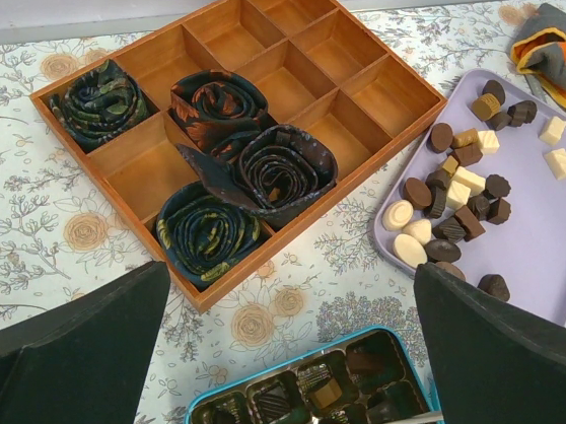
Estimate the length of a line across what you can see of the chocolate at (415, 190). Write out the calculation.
Actual size ≈ 3.5 cm
Edge pixels: (406, 180), (428, 205)
Size in pixels = sqrt((428 - 406)^2 + (205 - 180)^2) = 33 px
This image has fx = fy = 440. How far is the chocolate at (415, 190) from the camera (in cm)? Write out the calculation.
Distance from the camera = focal length * actual size / size in pixels = 440 * 3.5 / 33 = 46.7 cm
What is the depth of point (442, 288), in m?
0.12
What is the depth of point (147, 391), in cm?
36.6
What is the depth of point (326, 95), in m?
0.46
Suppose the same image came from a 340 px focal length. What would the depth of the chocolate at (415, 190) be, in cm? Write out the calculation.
Distance from the camera = focal length * actual size / size in pixels = 340 * 3.5 / 33 = 36.1 cm
